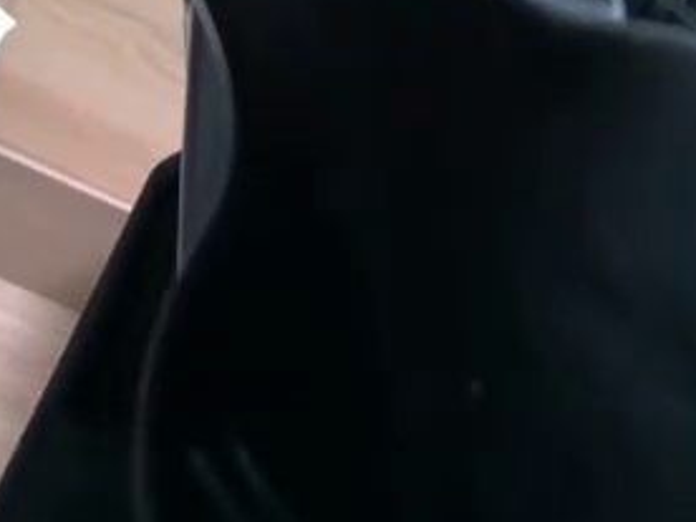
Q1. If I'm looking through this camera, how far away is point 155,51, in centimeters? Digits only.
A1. 76.5

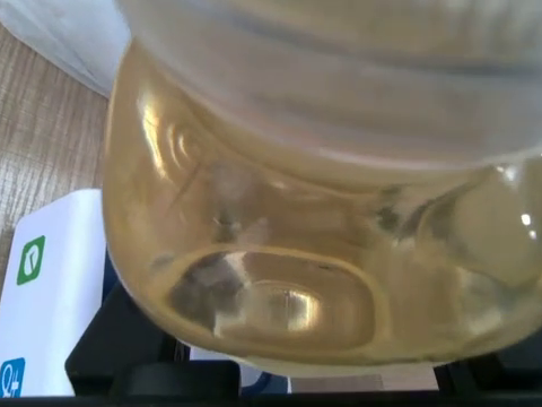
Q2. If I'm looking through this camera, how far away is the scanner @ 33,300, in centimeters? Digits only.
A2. 14.0

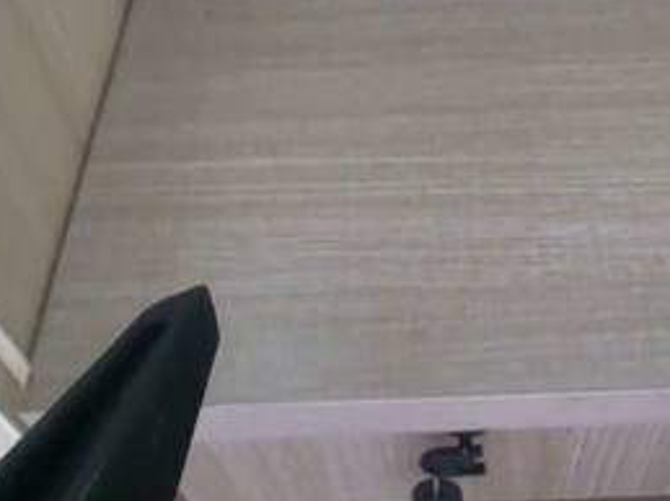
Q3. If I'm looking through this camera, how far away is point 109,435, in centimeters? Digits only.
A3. 9.9

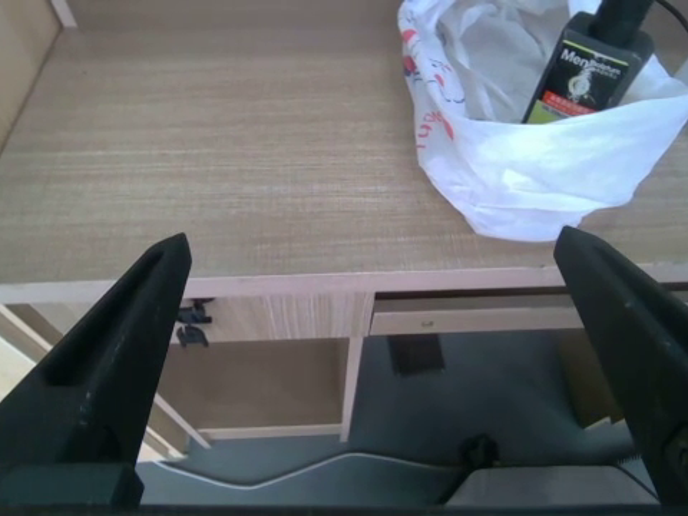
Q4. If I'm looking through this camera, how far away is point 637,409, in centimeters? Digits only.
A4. 9.6

